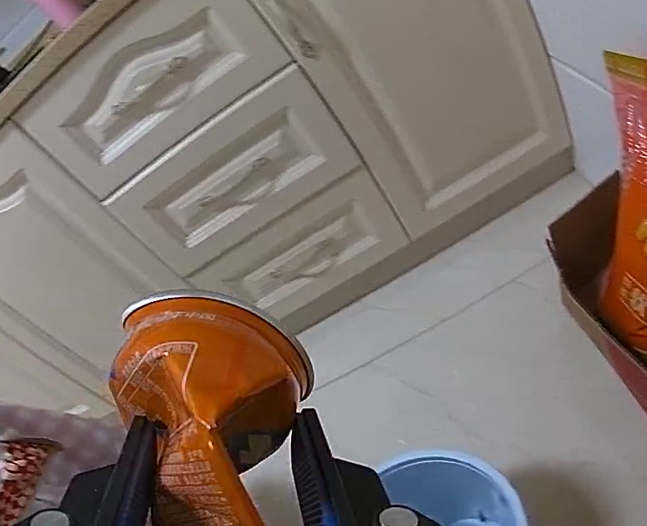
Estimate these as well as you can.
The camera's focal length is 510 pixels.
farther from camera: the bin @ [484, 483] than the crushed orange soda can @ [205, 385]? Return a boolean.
True

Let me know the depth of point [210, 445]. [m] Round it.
0.09 metres.

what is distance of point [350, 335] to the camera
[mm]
1060 millimetres.

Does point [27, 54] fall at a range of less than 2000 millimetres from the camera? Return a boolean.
True

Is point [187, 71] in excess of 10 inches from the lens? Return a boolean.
True

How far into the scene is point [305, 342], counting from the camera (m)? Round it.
1.11 metres.

